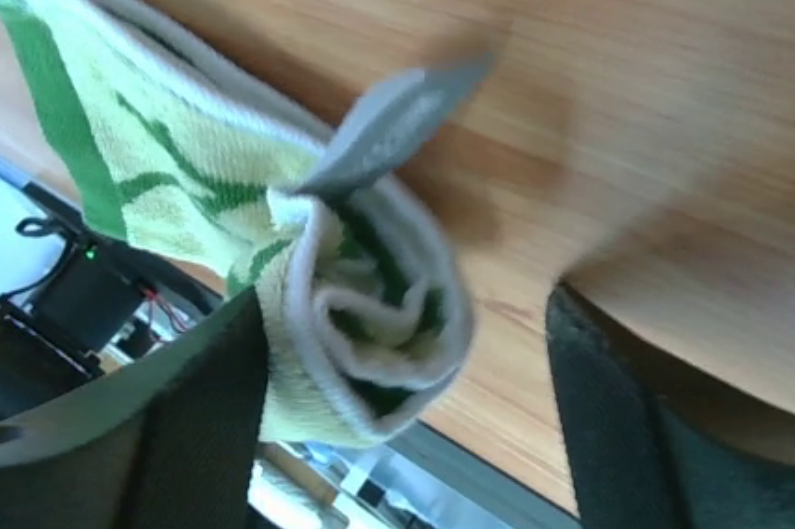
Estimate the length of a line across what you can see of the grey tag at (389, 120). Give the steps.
Physical size ≈ 1.3 cm
Edges: (363, 94), (417, 148)
Size in the image = √((417 − 363)² + (148 − 94)²) = 76 px
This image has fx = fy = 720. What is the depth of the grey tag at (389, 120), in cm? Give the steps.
Distance from the camera = focal length × physical size ÷ size in the image = 720 × 1.3 ÷ 76 = 12.3 cm
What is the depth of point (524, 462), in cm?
30.5
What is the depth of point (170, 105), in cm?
15.2
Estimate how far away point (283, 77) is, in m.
0.144
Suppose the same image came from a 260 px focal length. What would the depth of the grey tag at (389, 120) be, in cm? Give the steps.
Distance from the camera = focal length × physical size ÷ size in the image = 260 × 1.3 ÷ 76 = 4.4 cm
